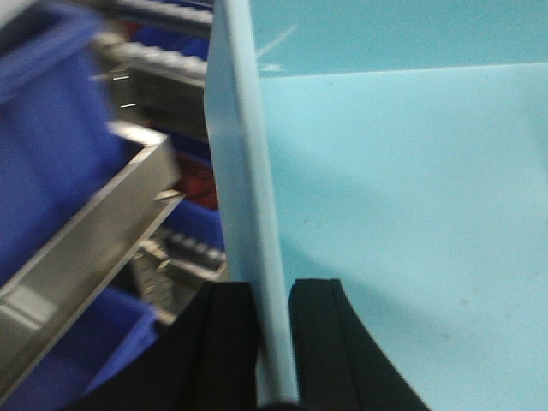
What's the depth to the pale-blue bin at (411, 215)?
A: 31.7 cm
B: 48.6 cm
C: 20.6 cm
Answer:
C
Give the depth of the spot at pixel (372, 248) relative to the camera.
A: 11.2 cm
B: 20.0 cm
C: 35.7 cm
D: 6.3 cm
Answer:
B
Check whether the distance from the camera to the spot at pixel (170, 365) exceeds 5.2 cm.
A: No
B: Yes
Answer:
B
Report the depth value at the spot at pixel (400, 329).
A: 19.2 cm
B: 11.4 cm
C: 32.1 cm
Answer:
A
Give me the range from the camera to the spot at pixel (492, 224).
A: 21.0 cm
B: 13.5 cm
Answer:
A
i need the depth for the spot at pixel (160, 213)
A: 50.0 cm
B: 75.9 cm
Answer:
A
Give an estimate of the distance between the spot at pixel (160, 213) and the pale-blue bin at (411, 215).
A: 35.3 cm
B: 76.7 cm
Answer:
A
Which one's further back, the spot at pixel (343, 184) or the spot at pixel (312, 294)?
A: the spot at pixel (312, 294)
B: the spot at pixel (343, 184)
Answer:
B
